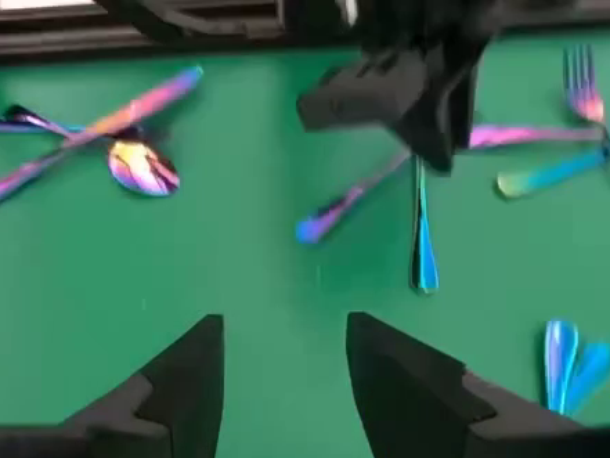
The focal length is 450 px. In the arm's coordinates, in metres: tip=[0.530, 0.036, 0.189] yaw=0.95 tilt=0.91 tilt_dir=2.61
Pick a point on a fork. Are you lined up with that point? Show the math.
Fork: pixel (583, 97)
Spot straight below the gripper: (294, 442)
Gap right in the image ~ 0.256 m
Gap up in the image ~ 0.261 m
Image right, in the arm's axes = (cos(yaw), sin(yaw)) = (cos(0.95), sin(0.95)) = (0.582, 0.813)
Image up, in the arm's axes = (-sin(yaw), cos(yaw)) = (-0.813, 0.582)
Move = gap right * image right + gap up * image up = 0.256 * (0.582, 0.813) + 0.261 * (-0.813, 0.582) = (-0.063, 0.360) m
Target = tip + move = (0.530, 0.036) + (-0.063, 0.360) = (0.467, 0.396) m
Distance to move = sqrt((-0.063)**2 + 0.360**2) = 0.365 m
Lined up (within 0.02 m)? 0.365 >= 0.02, so no
